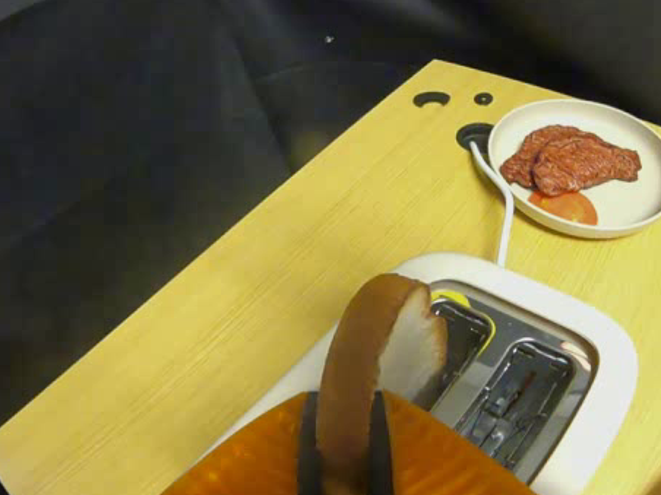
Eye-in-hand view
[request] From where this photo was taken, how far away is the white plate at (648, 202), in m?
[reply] It's about 0.40 m away.
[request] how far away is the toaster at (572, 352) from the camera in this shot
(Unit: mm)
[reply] Close to 166 mm.
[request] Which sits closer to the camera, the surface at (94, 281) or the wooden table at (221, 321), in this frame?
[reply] The closer one is the wooden table at (221, 321).
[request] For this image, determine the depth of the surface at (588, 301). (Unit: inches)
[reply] Depth: 14 in.
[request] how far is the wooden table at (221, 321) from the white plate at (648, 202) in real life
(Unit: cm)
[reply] ~42 cm
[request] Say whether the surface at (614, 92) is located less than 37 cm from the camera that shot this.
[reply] no
